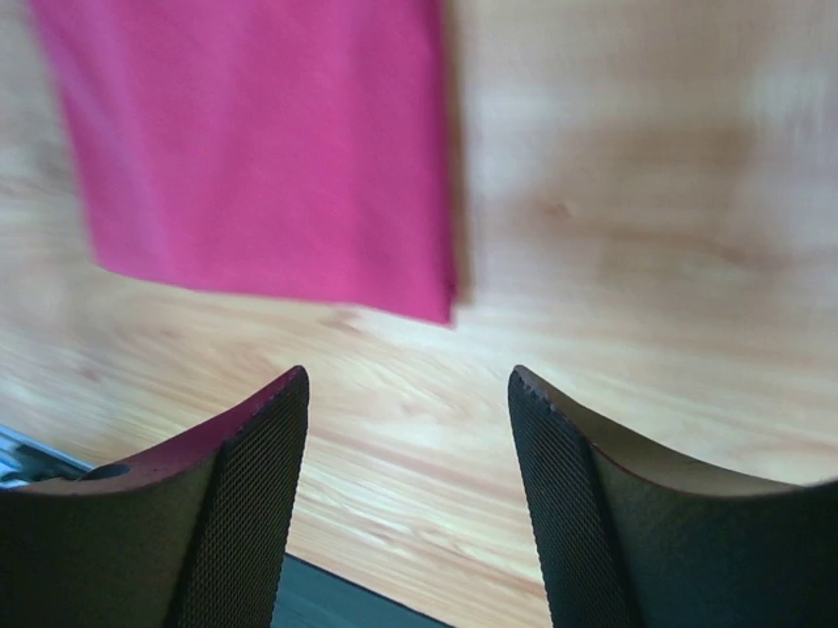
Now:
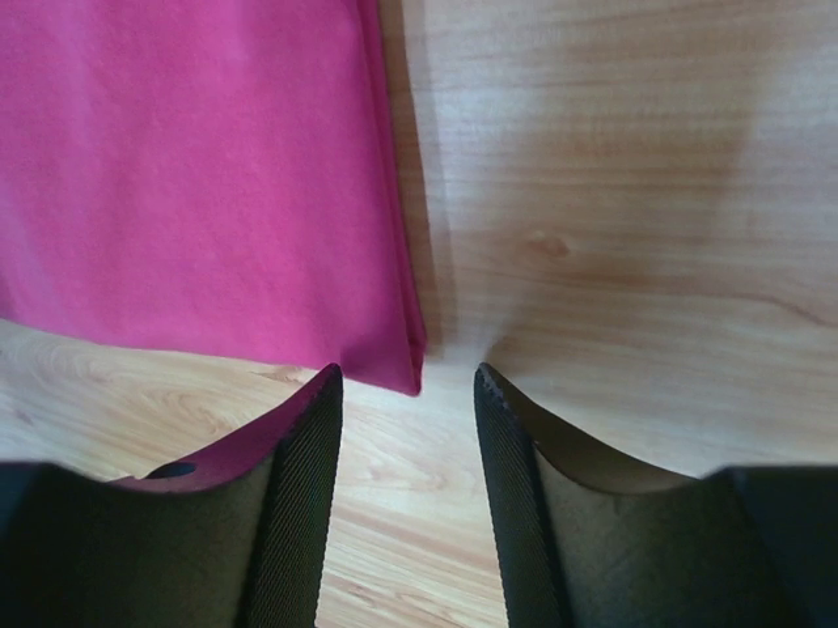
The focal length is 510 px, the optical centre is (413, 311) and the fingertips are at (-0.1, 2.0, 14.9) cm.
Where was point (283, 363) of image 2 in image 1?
[347, 302]
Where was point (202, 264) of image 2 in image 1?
[291, 221]
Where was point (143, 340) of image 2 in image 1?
[232, 284]
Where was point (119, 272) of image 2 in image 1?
[223, 227]
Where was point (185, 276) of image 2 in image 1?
[276, 230]
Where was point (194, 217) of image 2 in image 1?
[290, 184]
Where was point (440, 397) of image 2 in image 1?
[466, 335]
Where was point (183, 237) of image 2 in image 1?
[279, 199]
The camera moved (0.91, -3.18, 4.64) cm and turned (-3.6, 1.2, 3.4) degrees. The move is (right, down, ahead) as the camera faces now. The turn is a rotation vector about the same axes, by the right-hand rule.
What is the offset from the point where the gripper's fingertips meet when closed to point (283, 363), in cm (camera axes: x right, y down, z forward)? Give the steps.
Match in image 1: (347, 302)
Lens distortion: small
With the camera's turn undone = (347, 302) rotated by (3.6, -1.2, -3.4) degrees = (335, 274)
Disparity in y = 274 - 363 = -89 px
Pixels from centre = 274 - 311 = -37 px
Depth = (focal length * move down - pixels from centre * move ahead) / disparity = (510 * (-3.18) - (-37) * 4.64) / (-89) = (-1621.8 - (-171.68)) / (-89) = -1450.12 / (-89) = 16.3 cm
Right of the camera = (x - centre x) * depth / focal length = (283 - 413) * 16.3 / 510 = -4.2 cm
Down from the camera = (y - centre y) * depth / focal length = (363 - 311) * 16.3 / 510 = 1.7 cm
Offset = (right, down, depth) - fingertips = (-4.2, 1.7, 16.3) - (-0.1, 2.0, 14.9) = (-4.1, -0.3, 1.4) cm
Between the fingers? maybe
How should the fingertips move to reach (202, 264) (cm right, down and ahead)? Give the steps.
Match in image 1: (291, 221)
Lens distortion: small
With the camera's turn undone = (291, 221) rotated by (3.6, -1.2, -3.4) degrees = (272, 195)
Disparity in x = 272 - 202 = 70 px
Pixels from centre = 272 - 413 = -141 px
Depth = (focal length * move right - pixels from centre * move ahead) / disparity = (510 * 0.91 - (-141) * 4.64) / 70 = (464.1 - (-654.24)) / 70 = 1118.34 / 70 = 16.0 cm
Right of the camera = (x - centre x) * depth / focal length = (202 - 413) * 16.0 / 510 = -6.6 cm
Down from the camera = (y - centre y) * depth / focal length = (264 - 311) * 16.0 / 510 = -1.5 cm
Offset = (right, down, depth) - fingertips = (-6.6, -1.5, 16.0) - (-0.1, 2.0, 14.9) = (-6.5, -3.5, 1.1) cm
Between the fingers? no
